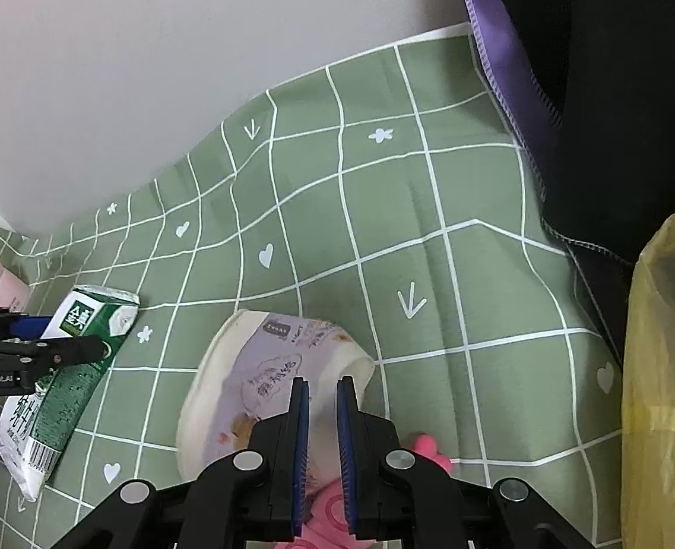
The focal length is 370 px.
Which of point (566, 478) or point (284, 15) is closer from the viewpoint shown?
point (566, 478)

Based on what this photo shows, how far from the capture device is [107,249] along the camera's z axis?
0.30 metres

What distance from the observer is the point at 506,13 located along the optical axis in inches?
5.17

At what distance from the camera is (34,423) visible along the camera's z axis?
0.544 feet

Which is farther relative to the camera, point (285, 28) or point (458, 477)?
point (285, 28)

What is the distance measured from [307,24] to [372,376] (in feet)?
0.74

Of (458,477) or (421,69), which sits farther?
(421,69)

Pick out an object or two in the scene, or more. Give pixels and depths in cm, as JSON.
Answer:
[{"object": "paper bowl", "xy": [261, 381], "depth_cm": 16.3}]

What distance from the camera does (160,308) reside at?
238mm

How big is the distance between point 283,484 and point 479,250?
116 millimetres

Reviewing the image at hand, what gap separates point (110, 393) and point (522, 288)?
24.8cm

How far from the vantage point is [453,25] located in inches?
7.06

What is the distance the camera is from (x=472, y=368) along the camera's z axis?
0.445ft

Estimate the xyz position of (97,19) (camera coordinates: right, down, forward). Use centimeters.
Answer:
(-17.7, -19.9, 18.2)

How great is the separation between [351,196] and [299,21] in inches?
5.46

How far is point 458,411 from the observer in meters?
0.14

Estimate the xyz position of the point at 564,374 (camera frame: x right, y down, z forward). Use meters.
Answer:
(0.091, 0.038, 0.121)

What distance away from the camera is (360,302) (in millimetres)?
175
